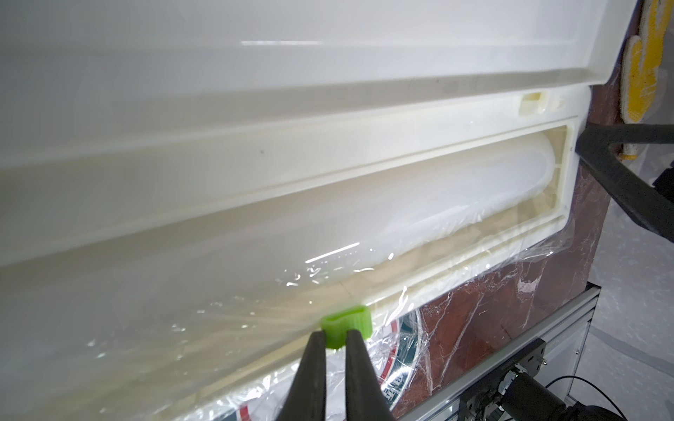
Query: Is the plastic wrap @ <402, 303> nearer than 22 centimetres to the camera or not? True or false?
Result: True.
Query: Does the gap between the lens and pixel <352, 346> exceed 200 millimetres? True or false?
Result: False.
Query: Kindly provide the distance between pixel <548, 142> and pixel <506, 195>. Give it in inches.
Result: 1.7 inches.
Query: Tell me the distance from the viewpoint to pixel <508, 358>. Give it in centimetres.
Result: 36.4 centimetres.
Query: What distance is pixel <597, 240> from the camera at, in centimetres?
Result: 42.8 centimetres.
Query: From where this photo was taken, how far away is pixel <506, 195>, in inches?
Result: 5.5 inches.
